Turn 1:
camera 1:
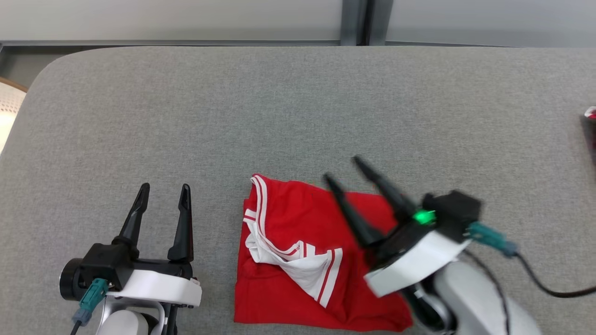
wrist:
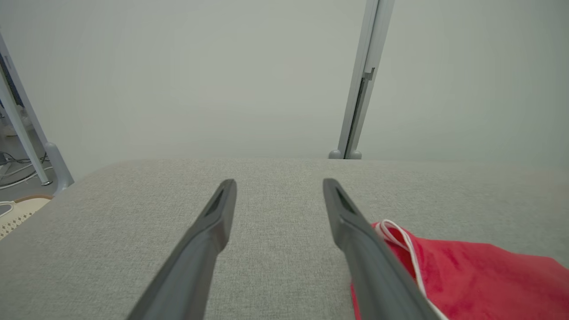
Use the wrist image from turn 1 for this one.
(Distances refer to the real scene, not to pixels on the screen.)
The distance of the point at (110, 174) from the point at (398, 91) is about 75.1 centimeters.
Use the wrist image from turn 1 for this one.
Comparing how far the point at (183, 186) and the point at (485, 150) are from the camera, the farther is the point at (485, 150).
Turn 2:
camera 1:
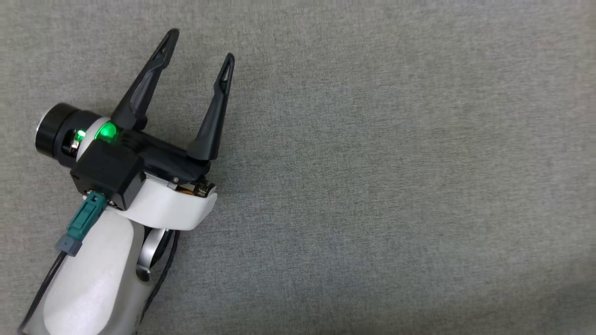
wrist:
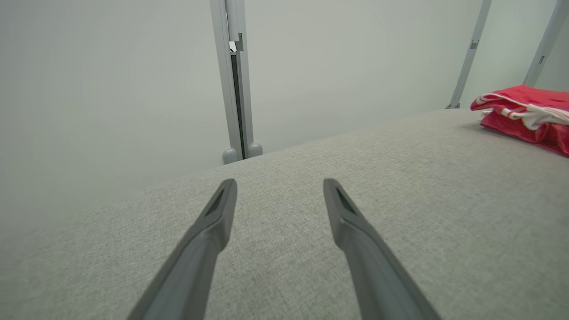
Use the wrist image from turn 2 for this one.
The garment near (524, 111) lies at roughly 27.7 centimeters from the camera.
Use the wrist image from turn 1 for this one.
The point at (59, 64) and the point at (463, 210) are 99.0 centimeters apart.
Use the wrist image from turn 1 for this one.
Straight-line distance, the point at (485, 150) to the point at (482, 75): 28.7 centimeters.
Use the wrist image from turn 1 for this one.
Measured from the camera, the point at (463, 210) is 28.6 centimeters away.
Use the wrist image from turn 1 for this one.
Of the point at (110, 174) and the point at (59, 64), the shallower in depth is the point at (110, 174).
